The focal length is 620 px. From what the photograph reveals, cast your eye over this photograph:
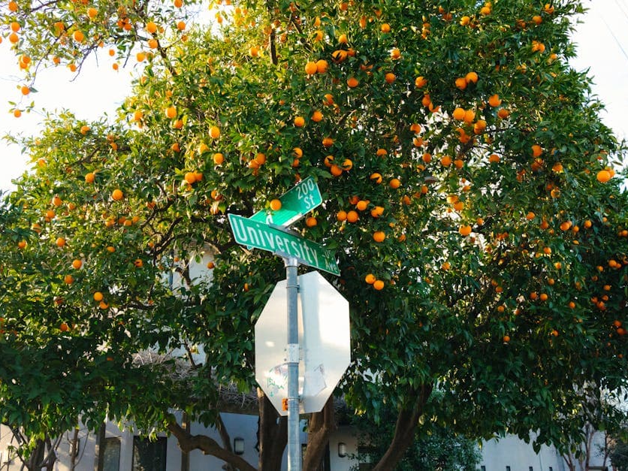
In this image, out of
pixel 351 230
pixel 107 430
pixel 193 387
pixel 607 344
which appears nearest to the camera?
pixel 351 230

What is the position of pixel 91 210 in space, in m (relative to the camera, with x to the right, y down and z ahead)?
(-2.66, -0.30, 7.38)

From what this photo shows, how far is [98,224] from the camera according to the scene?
24.2 feet

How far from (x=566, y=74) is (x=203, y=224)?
4.82m

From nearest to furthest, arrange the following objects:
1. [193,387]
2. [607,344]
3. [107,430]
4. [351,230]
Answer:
[351,230], [193,387], [607,344], [107,430]

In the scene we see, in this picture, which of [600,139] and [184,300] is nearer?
[600,139]

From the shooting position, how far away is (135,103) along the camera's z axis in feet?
25.6

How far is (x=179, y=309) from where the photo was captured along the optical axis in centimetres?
753

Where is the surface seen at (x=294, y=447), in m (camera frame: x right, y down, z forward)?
(-0.11, 1.24, 3.62)

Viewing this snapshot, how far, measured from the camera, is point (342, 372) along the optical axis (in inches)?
146

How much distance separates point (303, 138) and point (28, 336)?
12.6 feet

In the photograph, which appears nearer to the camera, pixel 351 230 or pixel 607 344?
pixel 351 230

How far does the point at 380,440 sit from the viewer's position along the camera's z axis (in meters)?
15.1

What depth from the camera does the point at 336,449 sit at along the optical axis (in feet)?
54.6

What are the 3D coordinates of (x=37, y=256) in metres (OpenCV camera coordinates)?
(-3.12, 0.24, 6.97)

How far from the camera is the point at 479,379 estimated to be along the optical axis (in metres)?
8.43

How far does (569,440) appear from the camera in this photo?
8.93 metres

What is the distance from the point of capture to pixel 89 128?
26.1 ft

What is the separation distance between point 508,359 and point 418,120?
364 cm

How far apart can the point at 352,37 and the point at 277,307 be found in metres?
3.62

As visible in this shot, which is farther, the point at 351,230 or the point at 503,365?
the point at 503,365

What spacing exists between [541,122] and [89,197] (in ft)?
16.7

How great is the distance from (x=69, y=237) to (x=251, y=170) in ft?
9.10
